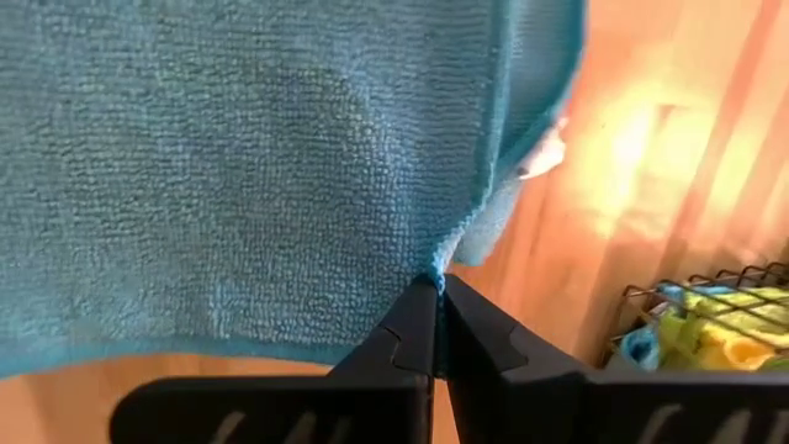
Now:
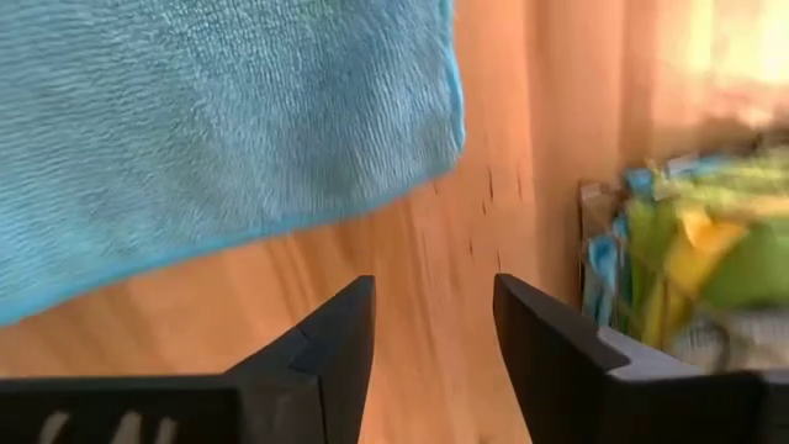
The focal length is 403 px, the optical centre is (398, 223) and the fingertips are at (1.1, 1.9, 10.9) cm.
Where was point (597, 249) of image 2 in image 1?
[636, 344]
